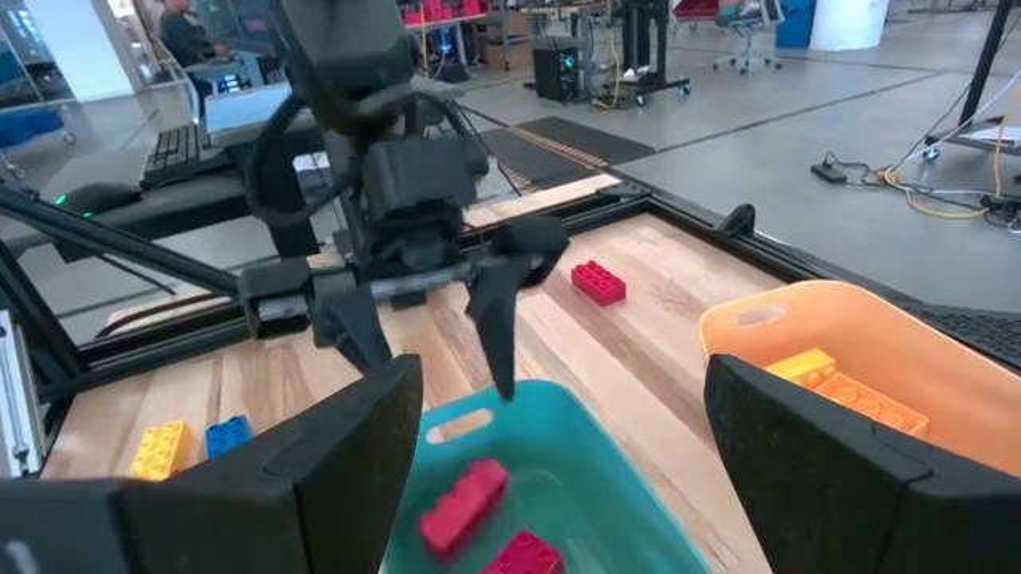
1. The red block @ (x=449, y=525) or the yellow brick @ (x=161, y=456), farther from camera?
the yellow brick
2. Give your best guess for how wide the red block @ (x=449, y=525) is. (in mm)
27 mm
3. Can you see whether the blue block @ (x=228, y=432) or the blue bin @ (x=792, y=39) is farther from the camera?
the blue bin
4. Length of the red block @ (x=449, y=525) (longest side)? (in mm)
67 mm
